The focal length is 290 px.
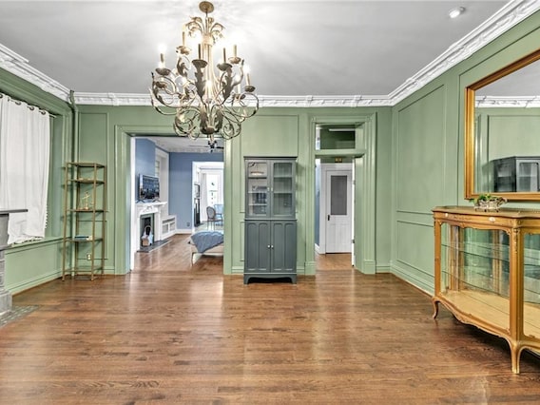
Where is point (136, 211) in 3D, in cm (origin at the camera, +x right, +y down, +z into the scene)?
(-308, 21, 665)

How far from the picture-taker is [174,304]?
3.44 m

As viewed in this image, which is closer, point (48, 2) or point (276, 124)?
point (48, 2)

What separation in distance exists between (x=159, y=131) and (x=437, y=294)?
447 cm

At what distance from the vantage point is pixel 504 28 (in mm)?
2790

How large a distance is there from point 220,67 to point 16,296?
387 cm

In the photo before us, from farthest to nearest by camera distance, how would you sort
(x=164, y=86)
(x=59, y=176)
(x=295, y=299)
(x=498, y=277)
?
(x=59, y=176), (x=295, y=299), (x=498, y=277), (x=164, y=86)

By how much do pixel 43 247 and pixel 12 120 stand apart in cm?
180

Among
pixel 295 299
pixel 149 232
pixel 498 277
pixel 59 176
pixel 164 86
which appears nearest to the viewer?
pixel 164 86

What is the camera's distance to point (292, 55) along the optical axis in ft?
11.1

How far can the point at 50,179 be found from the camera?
4417mm

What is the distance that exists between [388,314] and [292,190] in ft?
6.89

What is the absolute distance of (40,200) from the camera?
162 inches

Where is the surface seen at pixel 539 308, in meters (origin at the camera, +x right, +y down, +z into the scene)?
(2.11, 0.83, 2.39)

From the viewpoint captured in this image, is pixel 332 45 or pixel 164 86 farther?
pixel 332 45

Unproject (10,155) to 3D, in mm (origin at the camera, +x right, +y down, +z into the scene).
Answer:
(-3297, -599, 3604)

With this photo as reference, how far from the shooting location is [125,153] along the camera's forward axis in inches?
188

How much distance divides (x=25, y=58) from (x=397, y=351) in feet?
16.6

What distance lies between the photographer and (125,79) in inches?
157

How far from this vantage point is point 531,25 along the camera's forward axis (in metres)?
2.55

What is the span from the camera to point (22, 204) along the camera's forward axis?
3.82m

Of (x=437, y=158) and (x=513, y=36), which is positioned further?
(x=437, y=158)

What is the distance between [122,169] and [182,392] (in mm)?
3822
